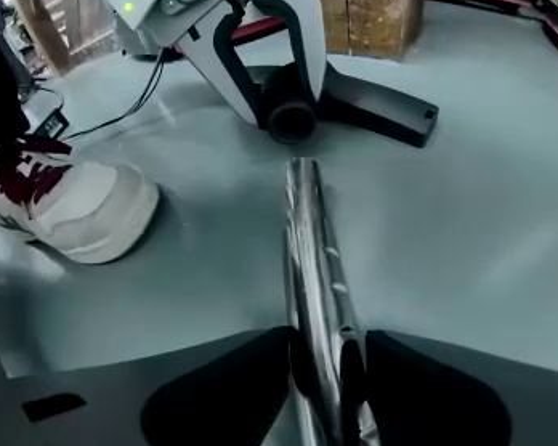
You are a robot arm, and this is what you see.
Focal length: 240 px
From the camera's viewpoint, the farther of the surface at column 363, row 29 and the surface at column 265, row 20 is the surface at column 265, row 20.
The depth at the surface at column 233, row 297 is 15.8 centimeters.
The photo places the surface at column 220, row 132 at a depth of 26.1 centimeters.
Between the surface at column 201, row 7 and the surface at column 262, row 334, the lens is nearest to the surface at column 262, row 334.
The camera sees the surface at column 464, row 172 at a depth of 15.8 centimeters.
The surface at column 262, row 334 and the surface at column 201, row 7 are 20.3 centimeters apart.
